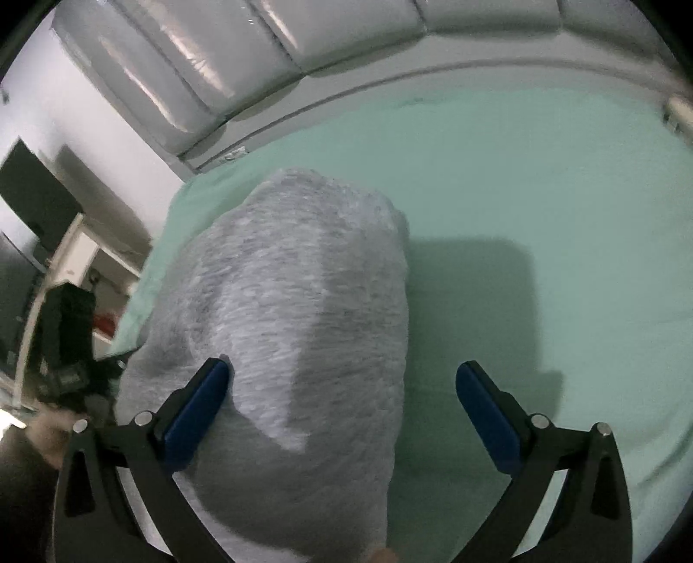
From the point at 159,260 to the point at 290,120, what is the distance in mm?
325

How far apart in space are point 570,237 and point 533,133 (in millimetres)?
117

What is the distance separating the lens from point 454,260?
153mm

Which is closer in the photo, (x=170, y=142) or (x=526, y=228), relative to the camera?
(x=526, y=228)

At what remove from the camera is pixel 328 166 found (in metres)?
0.270

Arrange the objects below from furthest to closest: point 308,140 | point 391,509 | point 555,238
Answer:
point 308,140 → point 555,238 → point 391,509

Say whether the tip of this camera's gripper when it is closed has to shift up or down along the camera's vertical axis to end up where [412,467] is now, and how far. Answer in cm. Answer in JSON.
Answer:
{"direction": "down", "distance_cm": 5.4}

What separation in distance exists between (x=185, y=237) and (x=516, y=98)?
0.495 metres

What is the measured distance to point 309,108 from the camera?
1.035 ft

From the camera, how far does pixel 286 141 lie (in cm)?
34.7

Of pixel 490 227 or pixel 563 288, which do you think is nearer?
pixel 563 288

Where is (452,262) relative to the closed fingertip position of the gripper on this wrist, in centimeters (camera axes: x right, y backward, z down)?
(6.4, -2.5, -5.3)

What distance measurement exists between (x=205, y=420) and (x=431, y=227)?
0.557 feet

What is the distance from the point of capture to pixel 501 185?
0.523 ft

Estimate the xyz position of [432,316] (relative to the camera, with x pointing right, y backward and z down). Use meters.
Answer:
(0.049, -0.145, 0.016)

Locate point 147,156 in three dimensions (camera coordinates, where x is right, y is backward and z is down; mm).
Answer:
(-609, -570, -404)

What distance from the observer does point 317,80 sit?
27.0 centimetres

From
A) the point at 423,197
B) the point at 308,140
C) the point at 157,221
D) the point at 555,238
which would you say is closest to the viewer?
the point at 555,238

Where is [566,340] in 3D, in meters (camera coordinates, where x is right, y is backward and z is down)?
(0.113, -0.100, 0.027)

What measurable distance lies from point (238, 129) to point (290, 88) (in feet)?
0.426

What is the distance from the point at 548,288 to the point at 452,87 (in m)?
0.274

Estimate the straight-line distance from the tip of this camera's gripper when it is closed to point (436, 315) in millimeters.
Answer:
57

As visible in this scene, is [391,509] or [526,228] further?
[526,228]

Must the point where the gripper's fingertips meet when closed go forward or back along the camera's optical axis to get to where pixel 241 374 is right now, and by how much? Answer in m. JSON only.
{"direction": "back", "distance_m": 0.040}

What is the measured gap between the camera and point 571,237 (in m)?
0.119

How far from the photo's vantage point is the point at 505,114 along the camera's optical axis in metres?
0.190

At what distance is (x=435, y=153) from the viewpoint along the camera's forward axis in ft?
0.677
